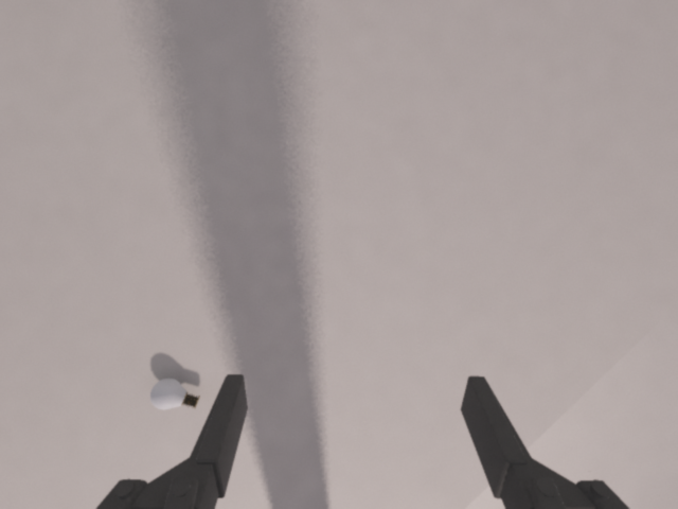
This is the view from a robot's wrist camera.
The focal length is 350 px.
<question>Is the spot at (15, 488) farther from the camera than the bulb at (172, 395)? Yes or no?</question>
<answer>yes</answer>
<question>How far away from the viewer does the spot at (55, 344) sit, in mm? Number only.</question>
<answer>290</answer>
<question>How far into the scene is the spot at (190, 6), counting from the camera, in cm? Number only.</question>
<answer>19.8</answer>
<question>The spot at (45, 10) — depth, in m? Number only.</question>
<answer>0.196</answer>
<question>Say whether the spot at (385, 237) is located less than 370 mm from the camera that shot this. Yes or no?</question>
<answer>yes</answer>
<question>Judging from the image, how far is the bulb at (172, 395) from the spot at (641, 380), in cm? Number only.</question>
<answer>149.6</answer>
